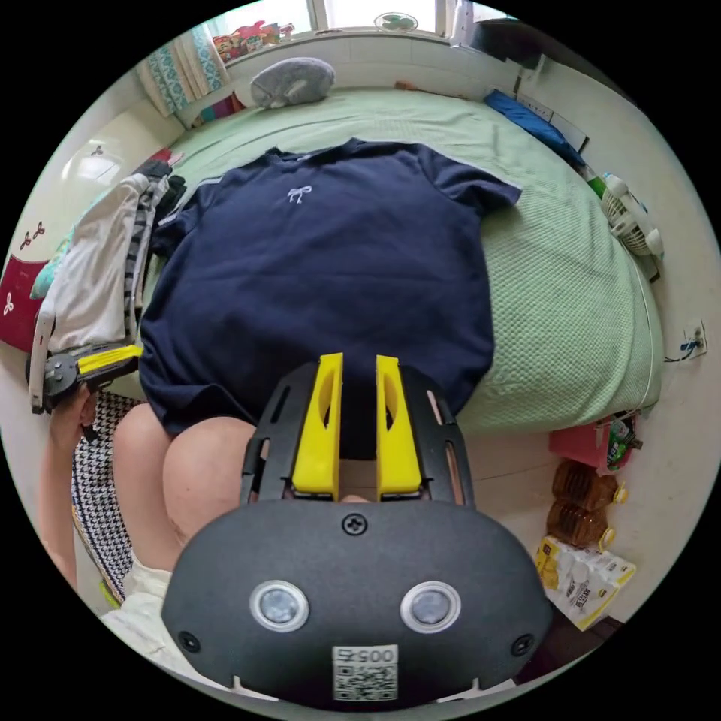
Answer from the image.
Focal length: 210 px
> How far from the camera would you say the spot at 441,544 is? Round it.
4 centimetres
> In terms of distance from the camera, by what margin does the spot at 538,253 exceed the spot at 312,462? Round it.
15 centimetres
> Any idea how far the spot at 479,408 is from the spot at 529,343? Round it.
10 centimetres
